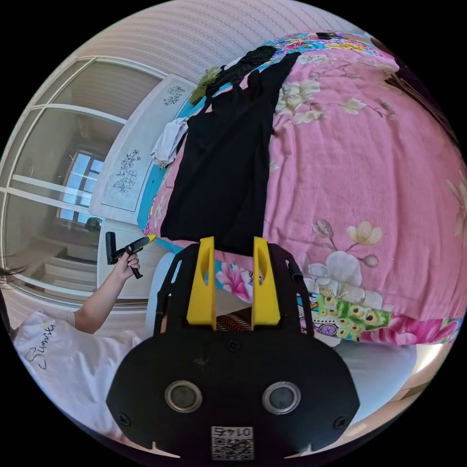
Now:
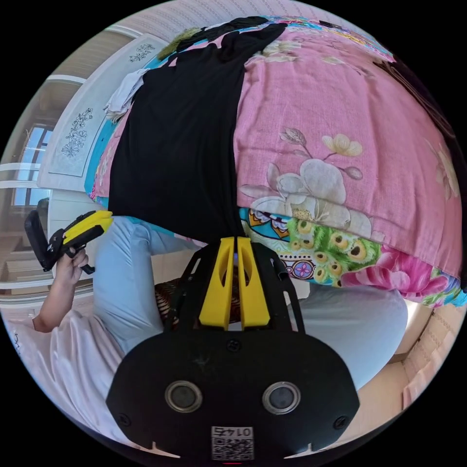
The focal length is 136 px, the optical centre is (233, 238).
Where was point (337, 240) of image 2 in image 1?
[354, 311]
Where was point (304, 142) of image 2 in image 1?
[332, 235]
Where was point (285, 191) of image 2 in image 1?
[314, 275]
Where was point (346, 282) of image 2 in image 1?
[363, 338]
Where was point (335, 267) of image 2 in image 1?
[355, 328]
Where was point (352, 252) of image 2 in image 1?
[367, 319]
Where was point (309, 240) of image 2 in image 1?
[333, 309]
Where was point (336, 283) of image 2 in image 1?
[356, 339]
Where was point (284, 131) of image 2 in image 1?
[316, 222]
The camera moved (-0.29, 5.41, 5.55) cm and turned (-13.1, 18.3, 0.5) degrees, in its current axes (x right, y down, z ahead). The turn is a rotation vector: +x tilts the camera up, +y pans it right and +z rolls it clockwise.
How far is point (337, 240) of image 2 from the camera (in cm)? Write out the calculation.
Same point in image 1: (354, 311)
Lens distortion: too large to triangulate
Estimated depth: about 11.9 cm
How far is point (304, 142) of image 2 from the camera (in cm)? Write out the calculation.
Same point in image 1: (332, 235)
Lens distortion: too large to triangulate
Estimated depth: about 10.2 cm
